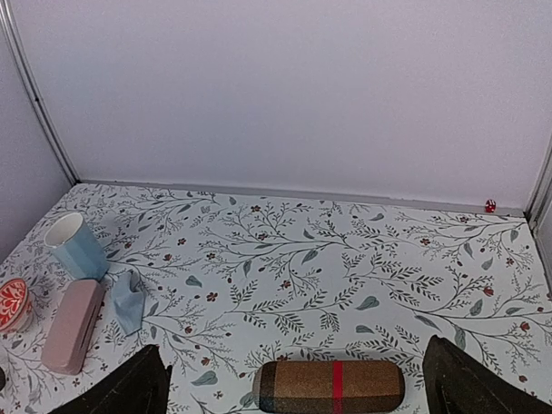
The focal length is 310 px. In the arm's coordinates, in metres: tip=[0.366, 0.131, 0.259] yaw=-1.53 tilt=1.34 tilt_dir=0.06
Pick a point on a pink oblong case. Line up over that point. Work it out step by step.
Pink oblong case: at (73, 324)
Spot straight below the gripper: below the picture
Gap right in the picture ≈ -0.358 m
Gap up in the picture ≈ 0.135 m
Picture right, in the arm's axes = (cos(yaw), sin(yaw)) = (cos(-1.53), sin(-1.53)) = (0.041, -0.999)
Picture up, in the arm's axes = (-sin(yaw), cos(yaw)) = (0.999, 0.041)
Move = gap right · picture right + gap up · picture up = -0.358 · (0.041, -0.999) + 0.135 · (0.999, 0.041) = (0.120, 0.363) m
Target = tip + move = (0.366, 0.131) + (0.120, 0.363) = (0.486, 0.494) m
Length of the move = √(0.120² + 0.363²) = 0.382 m
Lined up already (within 0.02 m)? 0.382 ≥ 0.02, so no
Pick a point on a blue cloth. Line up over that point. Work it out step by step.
Blue cloth: at (128, 298)
Spot straight below the gripper: below the picture
Gap right in the picture ≈ -0.272 m
Gap up in the picture ≈ 0.188 m
Picture right, in the arm's axes = (cos(yaw), sin(yaw)) = (cos(-1.53), sin(-1.53)) = (0.041, -0.999)
Picture up, in the arm's axes = (-sin(yaw), cos(yaw)) = (0.999, 0.041)
Move = gap right · picture right + gap up · picture up = -0.272 · (0.041, -0.999) + 0.188 · (0.999, 0.041) = (0.177, 0.279) m
Target = tip + move = (0.366, 0.131) + (0.177, 0.279) = (0.543, 0.410) m
Length of the move = √(0.177² + 0.279²) = 0.330 m
Lined up already (within 0.02 m)? 0.330 ≥ 0.02, so no
